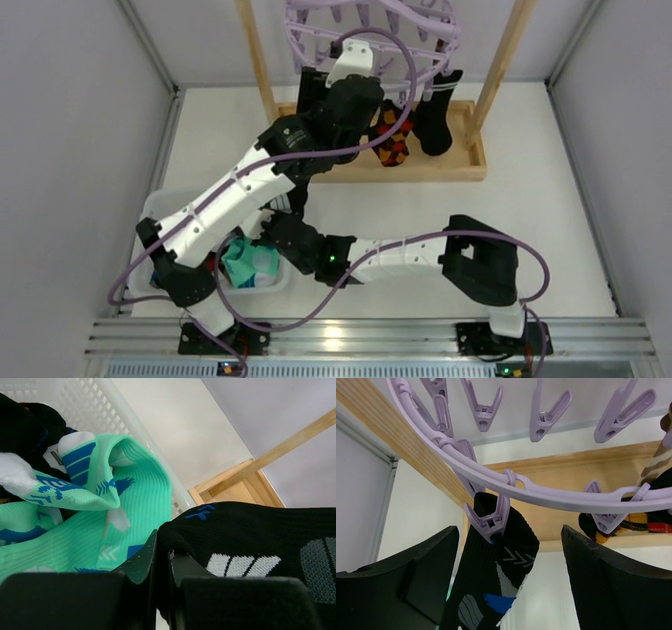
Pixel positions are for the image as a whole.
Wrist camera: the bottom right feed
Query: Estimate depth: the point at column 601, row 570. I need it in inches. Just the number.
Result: 3.3
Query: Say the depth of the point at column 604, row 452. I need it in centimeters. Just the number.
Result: 50.1
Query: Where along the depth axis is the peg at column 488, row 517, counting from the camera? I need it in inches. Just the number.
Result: 6.2
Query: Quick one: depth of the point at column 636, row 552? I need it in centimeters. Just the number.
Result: 44.4
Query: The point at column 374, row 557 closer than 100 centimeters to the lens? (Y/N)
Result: Y.
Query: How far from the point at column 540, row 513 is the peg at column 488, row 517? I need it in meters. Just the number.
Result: 0.381
